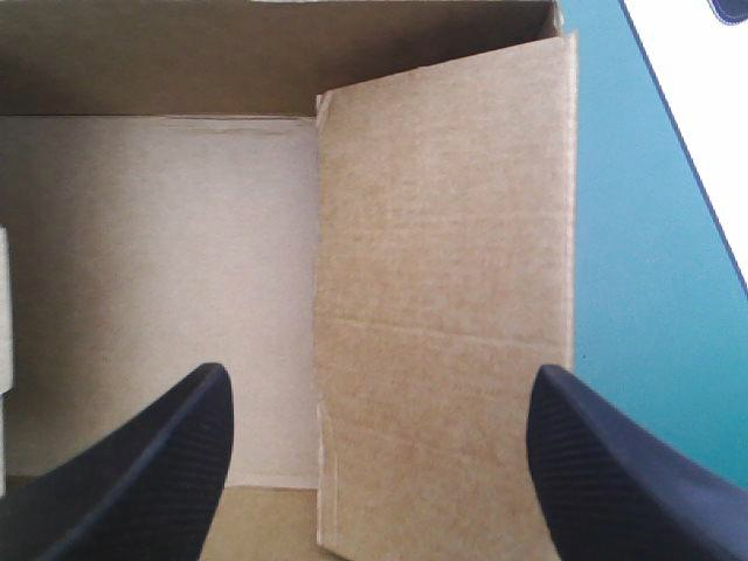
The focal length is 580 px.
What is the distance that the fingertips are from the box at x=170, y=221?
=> about 19.7 cm
